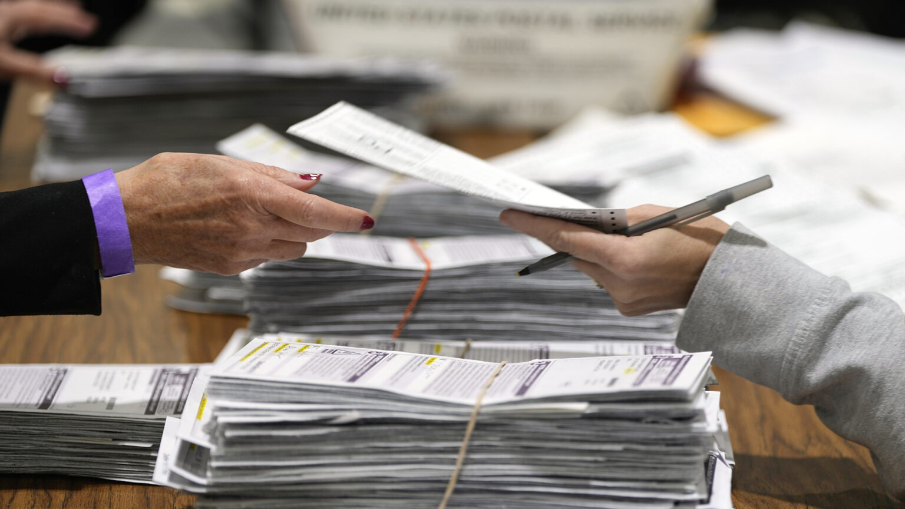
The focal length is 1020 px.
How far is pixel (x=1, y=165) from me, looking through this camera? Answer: 85.3 centimetres
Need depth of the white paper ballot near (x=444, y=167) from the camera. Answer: 52.0 centimetres
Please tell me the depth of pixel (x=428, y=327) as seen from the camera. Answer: 58.6 centimetres
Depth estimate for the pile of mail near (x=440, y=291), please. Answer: 59.1 centimetres
